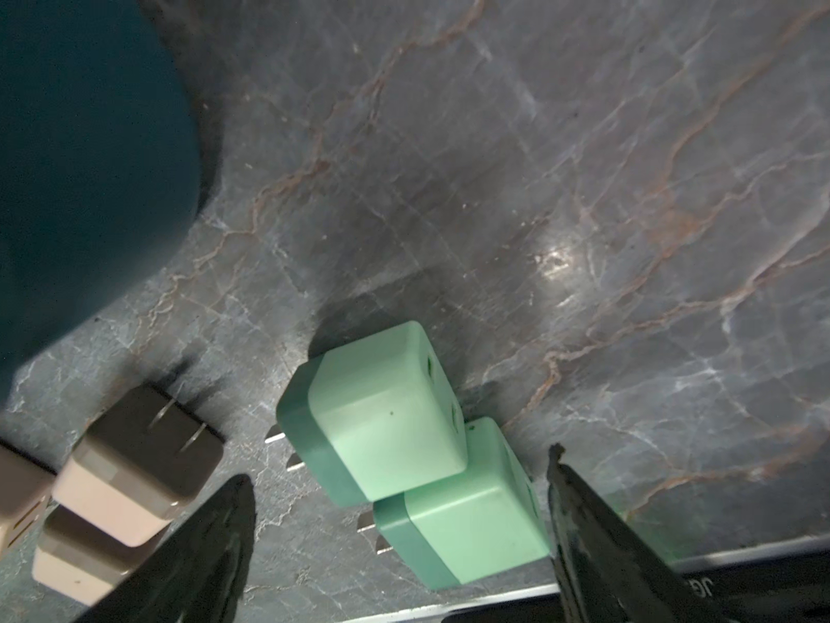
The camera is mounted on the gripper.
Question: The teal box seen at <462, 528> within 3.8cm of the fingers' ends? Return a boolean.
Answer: True

